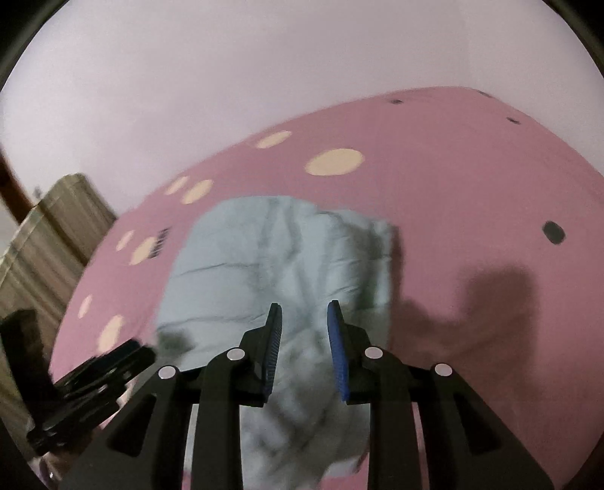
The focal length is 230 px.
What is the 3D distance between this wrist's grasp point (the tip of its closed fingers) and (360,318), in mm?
74

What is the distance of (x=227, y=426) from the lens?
0.155 feet

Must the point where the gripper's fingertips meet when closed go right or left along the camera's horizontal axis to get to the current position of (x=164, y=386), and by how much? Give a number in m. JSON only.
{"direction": "left", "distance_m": 0.049}

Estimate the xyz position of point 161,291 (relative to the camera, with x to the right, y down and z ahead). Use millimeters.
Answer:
(-259, 64, 352)

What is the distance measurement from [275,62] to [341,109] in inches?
10.15

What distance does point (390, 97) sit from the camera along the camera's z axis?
55.2cm

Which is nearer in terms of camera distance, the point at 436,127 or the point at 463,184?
the point at 463,184

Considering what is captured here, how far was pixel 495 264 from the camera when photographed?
180 mm

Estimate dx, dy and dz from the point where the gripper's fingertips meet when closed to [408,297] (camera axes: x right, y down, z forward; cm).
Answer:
(9.5, 0.3, 7.4)

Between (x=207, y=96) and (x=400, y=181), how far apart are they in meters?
0.688

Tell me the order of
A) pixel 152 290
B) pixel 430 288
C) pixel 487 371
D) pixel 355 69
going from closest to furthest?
pixel 487 371, pixel 430 288, pixel 152 290, pixel 355 69

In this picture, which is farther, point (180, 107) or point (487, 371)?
point (180, 107)

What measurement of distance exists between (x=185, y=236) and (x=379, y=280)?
401mm

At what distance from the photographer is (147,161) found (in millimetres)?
755

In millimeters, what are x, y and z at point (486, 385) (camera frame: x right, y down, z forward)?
(144, 104, 121)

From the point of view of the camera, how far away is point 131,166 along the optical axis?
760 mm

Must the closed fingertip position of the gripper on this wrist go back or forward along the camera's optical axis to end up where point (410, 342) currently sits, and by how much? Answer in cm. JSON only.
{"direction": "forward", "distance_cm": 4.5}

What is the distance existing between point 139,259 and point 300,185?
0.439 meters

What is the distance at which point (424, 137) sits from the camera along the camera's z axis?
37.0cm

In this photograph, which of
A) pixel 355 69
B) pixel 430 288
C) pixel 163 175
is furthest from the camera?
pixel 163 175

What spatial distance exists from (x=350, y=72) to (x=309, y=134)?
281 mm

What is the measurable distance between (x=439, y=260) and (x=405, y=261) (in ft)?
0.123

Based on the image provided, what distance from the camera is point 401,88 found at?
55.0 cm

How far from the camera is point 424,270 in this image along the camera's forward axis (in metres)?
0.212

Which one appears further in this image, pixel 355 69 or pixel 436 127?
pixel 355 69

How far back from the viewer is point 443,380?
62 millimetres

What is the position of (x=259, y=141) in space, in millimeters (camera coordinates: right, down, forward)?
(-144, -345, 634)
